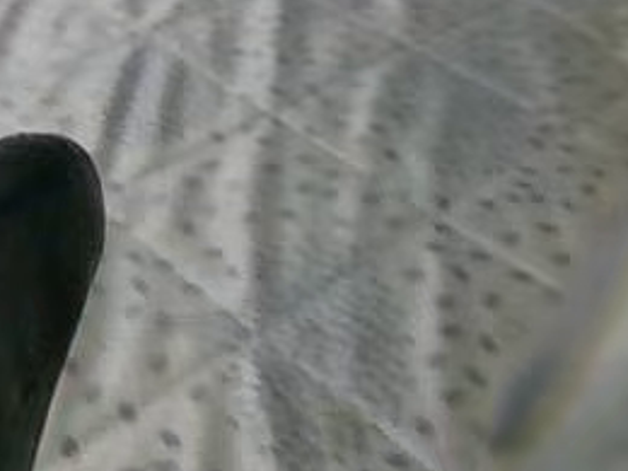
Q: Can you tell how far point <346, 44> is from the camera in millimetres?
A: Roughly 506mm.
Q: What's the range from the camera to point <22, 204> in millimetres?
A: Roughly 82mm.
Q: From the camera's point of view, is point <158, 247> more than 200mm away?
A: Yes.
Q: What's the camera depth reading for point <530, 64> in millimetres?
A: Roughly 498mm.
